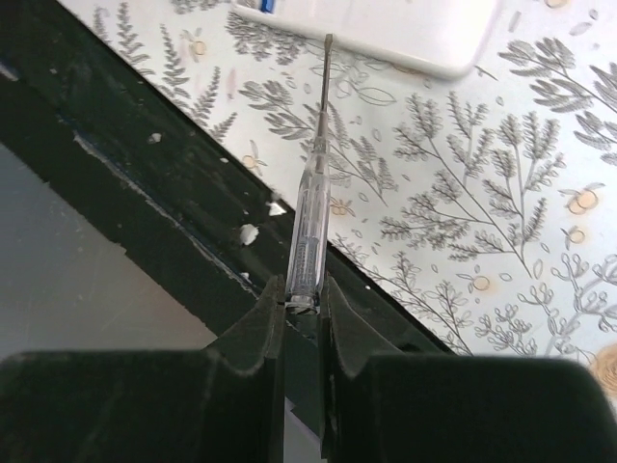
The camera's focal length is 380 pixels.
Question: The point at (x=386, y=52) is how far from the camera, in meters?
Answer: 0.199

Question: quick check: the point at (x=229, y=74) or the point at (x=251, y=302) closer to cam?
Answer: point at (x=229, y=74)

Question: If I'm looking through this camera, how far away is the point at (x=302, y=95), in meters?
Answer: 0.218

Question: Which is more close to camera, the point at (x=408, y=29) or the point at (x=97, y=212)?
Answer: point at (x=408, y=29)

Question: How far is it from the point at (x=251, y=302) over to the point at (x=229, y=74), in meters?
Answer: 0.152

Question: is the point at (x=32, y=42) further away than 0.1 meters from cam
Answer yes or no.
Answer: Yes

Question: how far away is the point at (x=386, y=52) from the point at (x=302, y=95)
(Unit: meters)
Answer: 0.051

